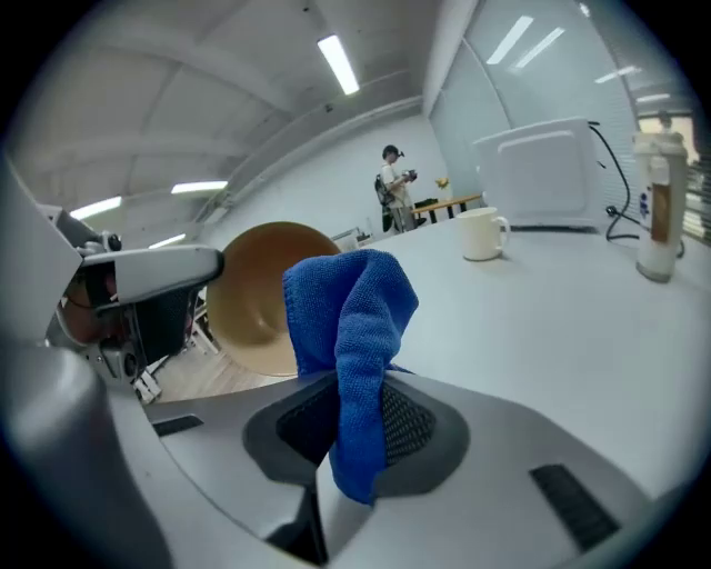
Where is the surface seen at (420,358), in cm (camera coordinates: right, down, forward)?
(6.3, 7.6, 16.2)

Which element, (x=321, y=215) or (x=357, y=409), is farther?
(x=321, y=215)

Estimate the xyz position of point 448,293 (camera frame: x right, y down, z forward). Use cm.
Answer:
(13.6, 1.3, 24.3)

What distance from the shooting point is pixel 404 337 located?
0.200 metres

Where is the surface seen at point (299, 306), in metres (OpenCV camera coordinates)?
(-0.036, 0.012, 0.095)

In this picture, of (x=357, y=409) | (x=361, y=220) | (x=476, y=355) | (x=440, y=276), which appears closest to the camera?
(x=357, y=409)

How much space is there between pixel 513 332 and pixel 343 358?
0.561 feet

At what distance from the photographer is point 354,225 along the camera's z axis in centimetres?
375.7

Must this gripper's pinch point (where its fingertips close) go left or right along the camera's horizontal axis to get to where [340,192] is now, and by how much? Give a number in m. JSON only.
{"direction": "left", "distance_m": 0.431}

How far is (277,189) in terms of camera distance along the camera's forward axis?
3723mm

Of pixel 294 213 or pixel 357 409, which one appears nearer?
pixel 357 409

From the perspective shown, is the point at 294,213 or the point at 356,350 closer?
the point at 356,350

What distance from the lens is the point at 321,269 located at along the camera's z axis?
3.85 inches

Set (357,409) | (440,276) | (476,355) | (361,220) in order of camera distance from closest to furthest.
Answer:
(357,409), (476,355), (440,276), (361,220)

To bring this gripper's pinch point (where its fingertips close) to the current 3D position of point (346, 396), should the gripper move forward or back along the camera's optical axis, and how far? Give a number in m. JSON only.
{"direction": "back", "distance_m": 0.022}

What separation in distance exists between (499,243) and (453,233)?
10.55 inches

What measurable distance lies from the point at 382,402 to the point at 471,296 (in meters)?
0.201

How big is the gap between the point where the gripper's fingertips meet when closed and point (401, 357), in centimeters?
8.9

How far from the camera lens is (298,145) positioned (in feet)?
9.216

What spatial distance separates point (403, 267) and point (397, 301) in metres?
0.323

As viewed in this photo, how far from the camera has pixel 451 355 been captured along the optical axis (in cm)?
14.8

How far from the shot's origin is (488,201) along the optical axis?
1.227 ft

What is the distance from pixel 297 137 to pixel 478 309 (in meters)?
4.274

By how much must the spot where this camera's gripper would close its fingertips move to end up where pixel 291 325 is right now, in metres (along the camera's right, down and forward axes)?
(-0.034, -0.029, -0.011)

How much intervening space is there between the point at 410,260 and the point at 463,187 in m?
3.063

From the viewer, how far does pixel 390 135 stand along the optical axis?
2802 millimetres

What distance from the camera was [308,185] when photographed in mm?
3566
